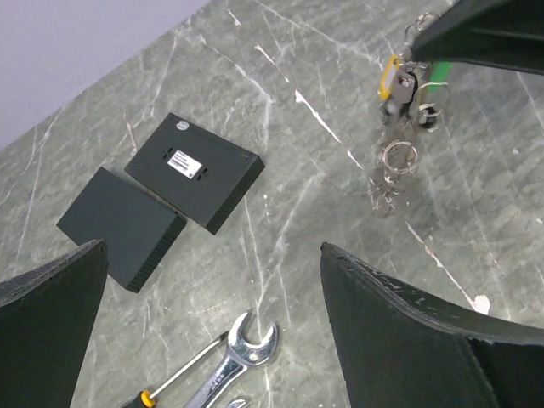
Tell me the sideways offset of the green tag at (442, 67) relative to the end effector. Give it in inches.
Right 6.0 in.
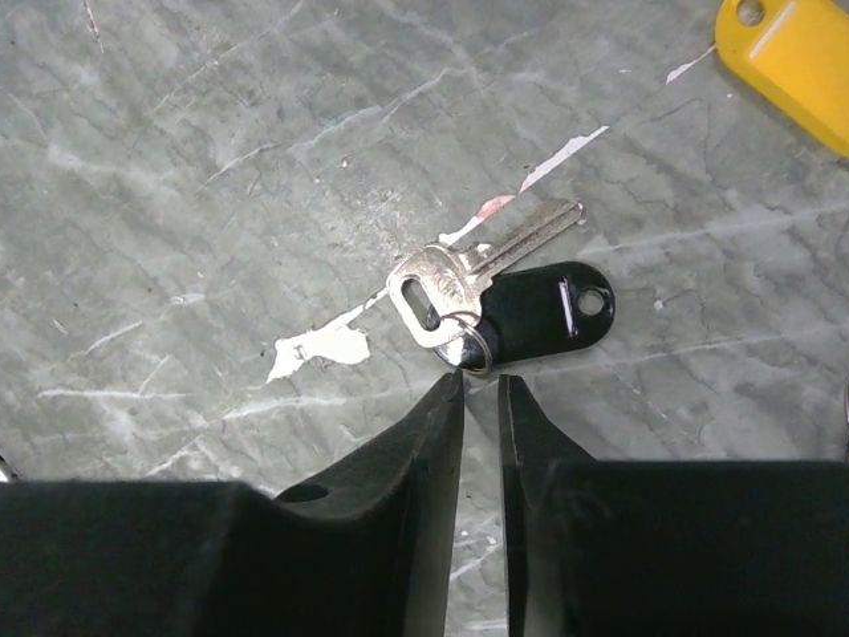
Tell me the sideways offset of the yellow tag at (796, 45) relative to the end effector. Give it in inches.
Right 2.6 in.
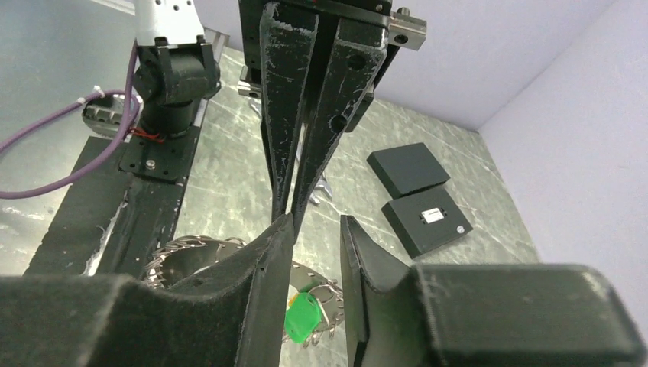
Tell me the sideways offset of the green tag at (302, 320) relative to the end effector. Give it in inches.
Left 0.5 in.
